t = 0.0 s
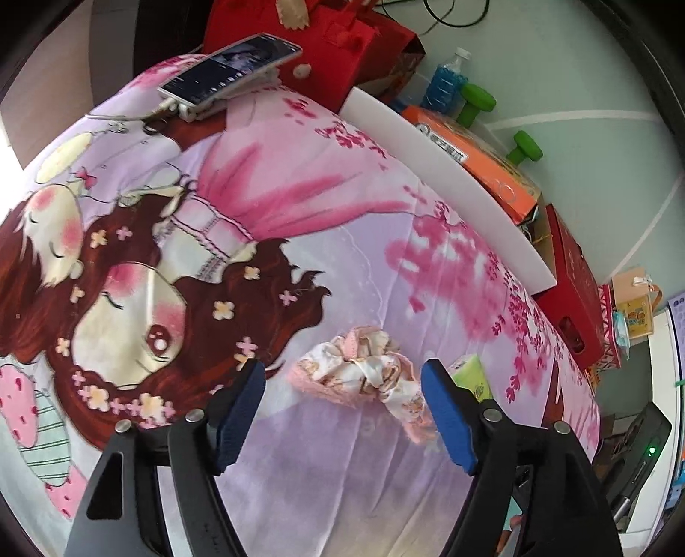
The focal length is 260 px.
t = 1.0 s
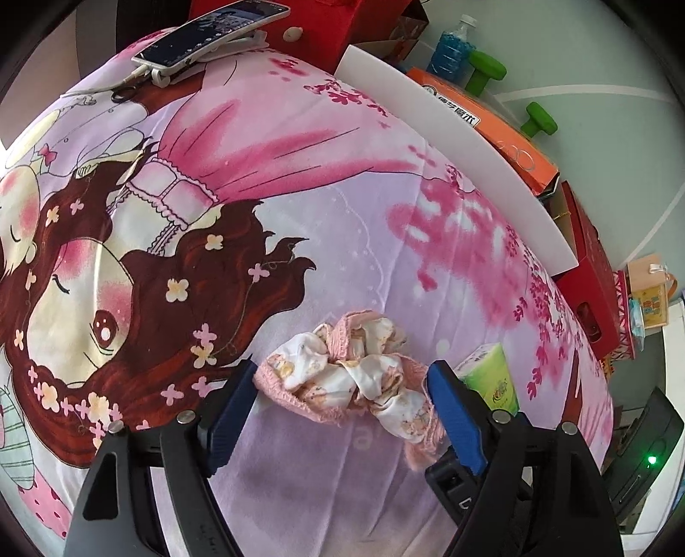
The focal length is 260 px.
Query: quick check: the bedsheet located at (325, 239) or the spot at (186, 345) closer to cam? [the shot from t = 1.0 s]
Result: The spot at (186, 345)
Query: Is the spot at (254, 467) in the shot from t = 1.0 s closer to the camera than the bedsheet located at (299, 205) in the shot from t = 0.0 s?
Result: Yes
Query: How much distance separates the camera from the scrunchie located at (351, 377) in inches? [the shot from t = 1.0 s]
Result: 4.2 in
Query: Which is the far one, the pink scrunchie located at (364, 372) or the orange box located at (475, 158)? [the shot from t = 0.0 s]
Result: The orange box
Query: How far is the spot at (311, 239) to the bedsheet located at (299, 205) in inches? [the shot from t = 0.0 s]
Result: 1.3 in
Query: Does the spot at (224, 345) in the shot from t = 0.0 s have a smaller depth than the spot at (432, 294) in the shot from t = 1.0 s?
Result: Yes
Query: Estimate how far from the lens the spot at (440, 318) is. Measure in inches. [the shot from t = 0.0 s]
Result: 8.8 in
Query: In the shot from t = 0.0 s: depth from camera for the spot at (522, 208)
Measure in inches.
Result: 10.5 in
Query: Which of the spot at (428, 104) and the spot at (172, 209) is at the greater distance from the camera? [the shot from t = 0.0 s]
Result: The spot at (428, 104)
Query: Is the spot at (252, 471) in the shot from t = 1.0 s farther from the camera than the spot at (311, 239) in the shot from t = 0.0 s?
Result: No
